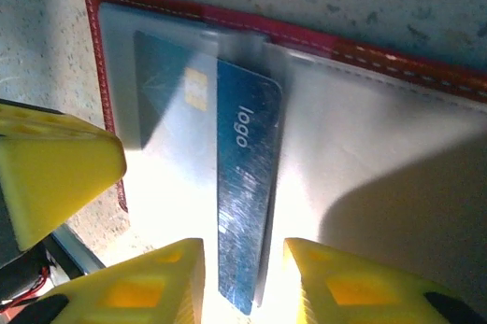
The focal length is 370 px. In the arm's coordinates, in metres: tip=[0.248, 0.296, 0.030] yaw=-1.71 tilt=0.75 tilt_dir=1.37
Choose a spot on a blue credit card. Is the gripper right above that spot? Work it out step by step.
Blue credit card: at (246, 163)
Going straight down, the gripper lands at: (282, 224)
Error right in the image: about -0.011 m
Error up in the image: about 0.017 m
Image right, in the arm's axes = (cos(yaw), sin(yaw)) = (cos(-1.71), sin(-1.71)) = (-0.139, -0.990)
Image up, in the arm's axes = (-sin(yaw), cos(yaw)) = (0.990, -0.139)
Move = error right * image right + error up * image up = -0.011 * (-0.139, -0.990) + 0.017 * (0.990, -0.139) = (0.018, 0.009) m
New position = tip + move = (0.248, 0.296) + (0.018, 0.009) = (0.266, 0.305) m
Length of the move = sqrt(0.018^2 + 0.009^2) = 0.02012 m
Lined up (within 0.02 m)? 0.02012 >= 0.02, so no
